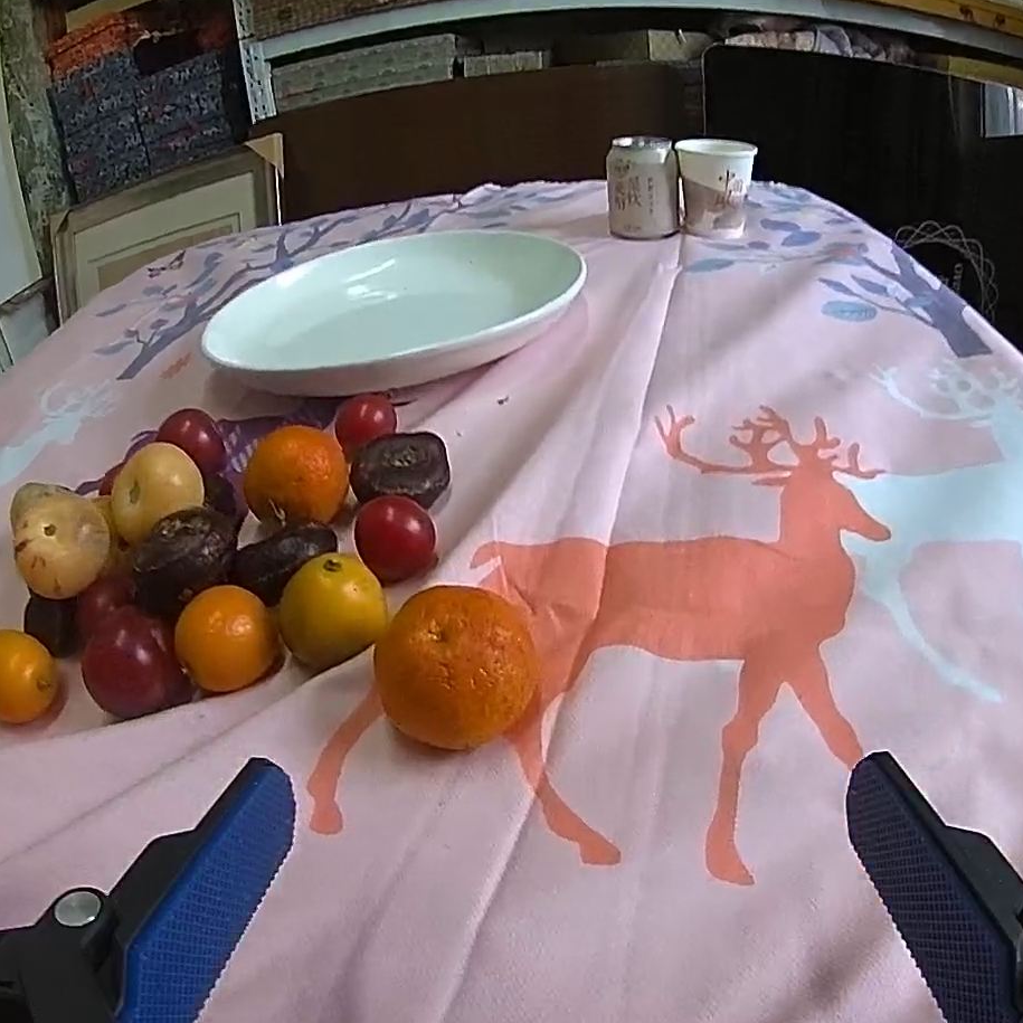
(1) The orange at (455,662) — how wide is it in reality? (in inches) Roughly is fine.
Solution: About 2 in.
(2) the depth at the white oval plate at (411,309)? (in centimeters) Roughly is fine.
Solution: About 46 cm.
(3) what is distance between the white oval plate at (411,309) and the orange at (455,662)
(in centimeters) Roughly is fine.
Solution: About 36 cm.
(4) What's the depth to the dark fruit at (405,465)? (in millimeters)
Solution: About 282 mm.
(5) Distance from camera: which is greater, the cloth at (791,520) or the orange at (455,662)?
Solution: The cloth.
